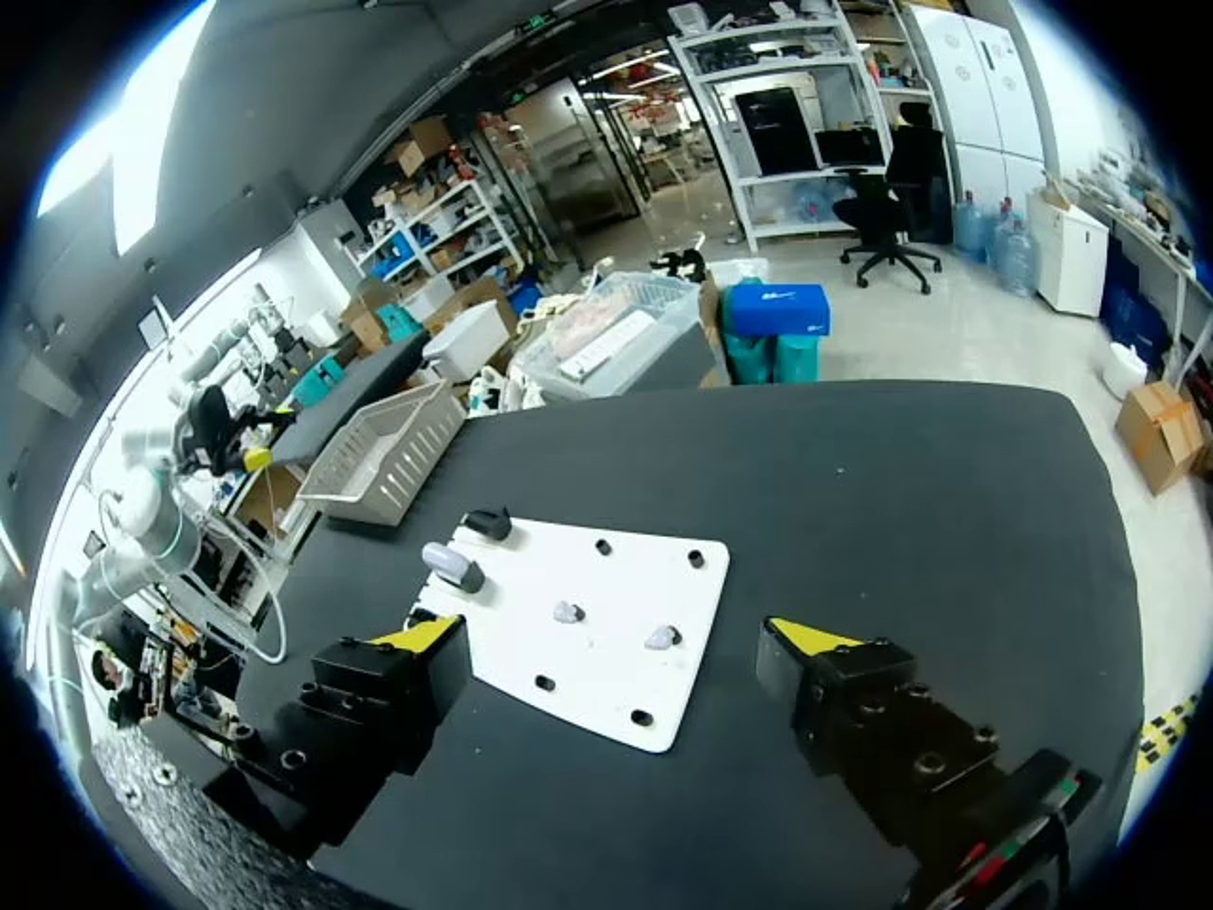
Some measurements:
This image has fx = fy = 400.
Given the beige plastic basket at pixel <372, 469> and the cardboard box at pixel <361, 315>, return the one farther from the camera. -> the cardboard box
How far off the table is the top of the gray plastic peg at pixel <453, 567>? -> around 5.8 cm
